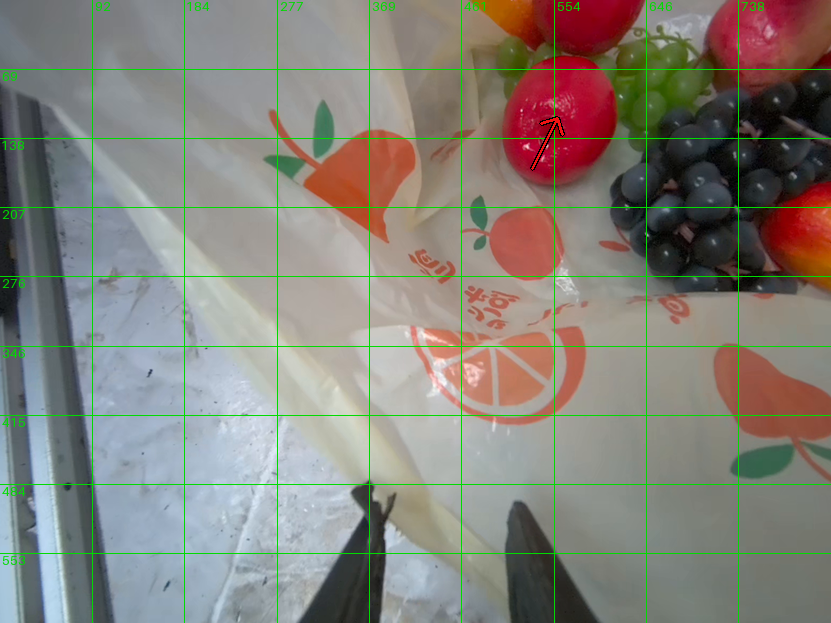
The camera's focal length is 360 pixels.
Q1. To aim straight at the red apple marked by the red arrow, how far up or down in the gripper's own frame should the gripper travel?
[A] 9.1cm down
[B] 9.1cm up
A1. [B]

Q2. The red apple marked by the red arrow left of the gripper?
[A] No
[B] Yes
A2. [A]

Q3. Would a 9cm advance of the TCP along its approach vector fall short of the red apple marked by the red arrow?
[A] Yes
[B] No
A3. [A]

